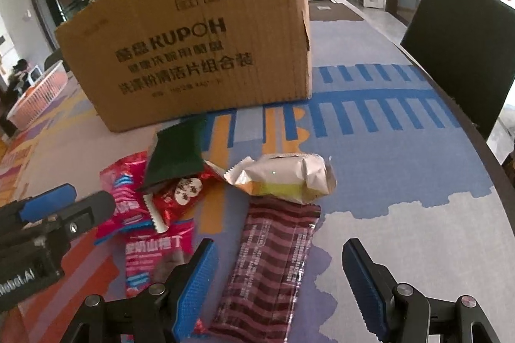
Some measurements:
Q: Width of the beige wrapper please.
A: 1.0in
Q: Please estimate the real-world length of the beige wrapper, taking its longest visible dimension.
A: 2.4in
Q: Need depth of the brown cardboard box from the camera.
A: 5.8in
